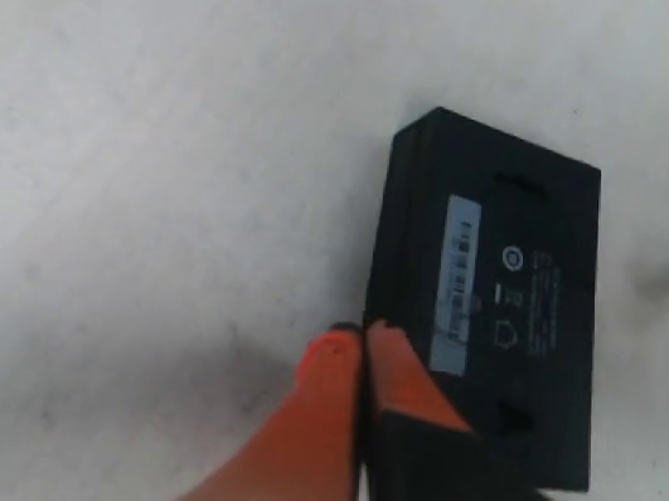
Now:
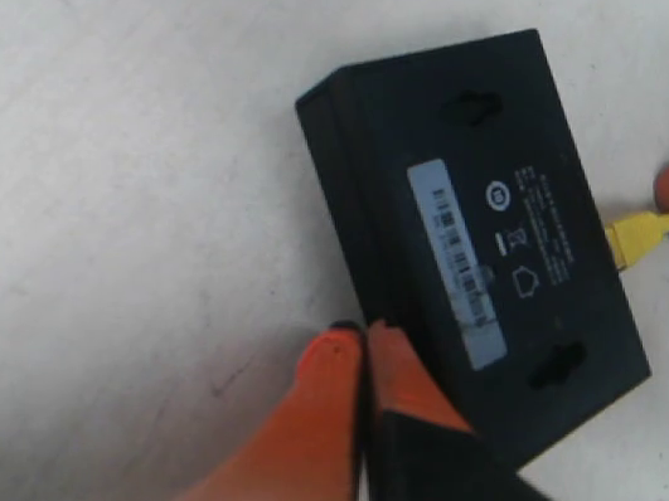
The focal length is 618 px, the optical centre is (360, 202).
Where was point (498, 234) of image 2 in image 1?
[498, 284]
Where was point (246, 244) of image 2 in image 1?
[285, 302]
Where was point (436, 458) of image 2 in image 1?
on the gripper
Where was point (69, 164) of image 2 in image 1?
[145, 244]
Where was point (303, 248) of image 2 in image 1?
[332, 302]
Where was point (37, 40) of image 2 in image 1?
[118, 148]
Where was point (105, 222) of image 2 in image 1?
[173, 289]
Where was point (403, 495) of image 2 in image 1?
on the gripper
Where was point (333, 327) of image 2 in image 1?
on the gripper
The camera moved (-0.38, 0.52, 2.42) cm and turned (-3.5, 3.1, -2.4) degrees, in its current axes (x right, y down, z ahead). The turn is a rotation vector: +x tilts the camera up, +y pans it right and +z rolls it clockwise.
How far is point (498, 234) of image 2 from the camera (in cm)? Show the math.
In image 1: (498, 284)
Lens distortion: small
With the camera's turn undone = (498, 284) rotated by (3.5, -3.1, 2.4) degrees = (460, 250)
Parallax in x = 460 - 498 = -38 px
Pixels from centre = 460 - 360 = 100 px
Depth = (focal length * move right - pixels from centre * move ahead) / parallax = (618 * (-0.38) - 100 * 2.42) / (-38) = (-234.84 - 242) / (-38) = -476.84 / (-38) = 12.5 cm
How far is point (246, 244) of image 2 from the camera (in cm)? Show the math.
In image 1: (285, 302)
Lens distortion: small
With the camera's turn undone = (285, 302) rotated by (3.5, -3.1, 2.4) degrees = (248, 260)
Parallax in y = 260 - 244 = 16 px
Pixels from centre = 260 - 202 = 58 px
Depth = (focal length * move down - pixels from centre * move ahead) / parallax = (618 * 0.52 - 58 * 2.42) / 16 = (321.36 - 140.36) / 16 = 181 / 16 = 11.3 cm
